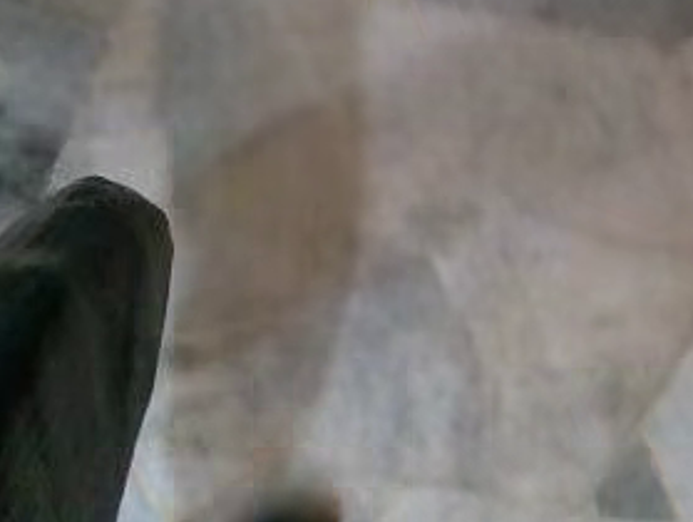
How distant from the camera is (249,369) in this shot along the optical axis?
66.8 cm

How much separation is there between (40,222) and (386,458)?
0.595 meters

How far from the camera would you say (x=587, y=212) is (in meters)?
0.678

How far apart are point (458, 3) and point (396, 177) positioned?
12.9 centimetres

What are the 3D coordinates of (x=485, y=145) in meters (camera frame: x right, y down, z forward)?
(0.095, -0.078, 0.678)

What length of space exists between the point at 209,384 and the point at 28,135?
0.200m

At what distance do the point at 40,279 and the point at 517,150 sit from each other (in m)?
0.623

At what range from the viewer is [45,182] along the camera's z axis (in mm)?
668

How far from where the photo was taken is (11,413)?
0.067 m

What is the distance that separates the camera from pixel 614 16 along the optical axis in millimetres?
685

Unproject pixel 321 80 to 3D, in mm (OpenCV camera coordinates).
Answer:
(-16, -121, 676)

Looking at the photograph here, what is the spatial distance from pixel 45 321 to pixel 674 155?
0.662 m

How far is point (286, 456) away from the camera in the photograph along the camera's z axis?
66.7 centimetres

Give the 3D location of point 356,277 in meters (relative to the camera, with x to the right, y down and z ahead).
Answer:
(0.007, 0.010, 0.672)

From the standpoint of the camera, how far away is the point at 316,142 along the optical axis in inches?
26.56

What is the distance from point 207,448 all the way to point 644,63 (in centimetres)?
39.1

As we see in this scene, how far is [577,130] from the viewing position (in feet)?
2.232

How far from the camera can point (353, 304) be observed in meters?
0.671
